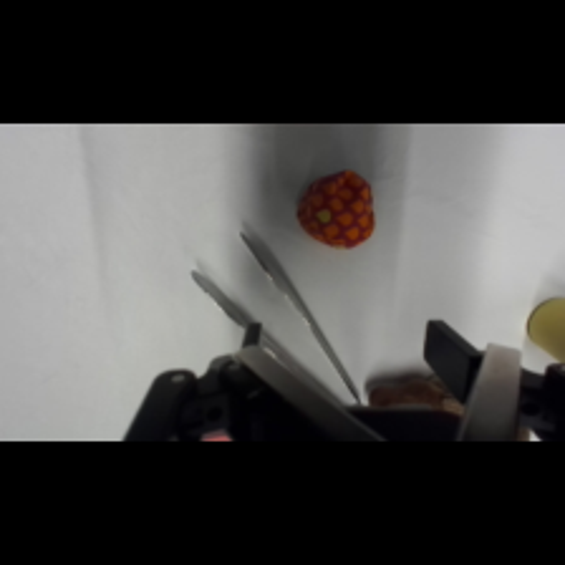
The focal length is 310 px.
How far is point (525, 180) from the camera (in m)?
0.30
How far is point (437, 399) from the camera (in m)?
0.30
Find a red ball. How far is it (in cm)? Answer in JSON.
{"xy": [336, 210], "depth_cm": 24.6}
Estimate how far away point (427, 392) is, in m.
0.30
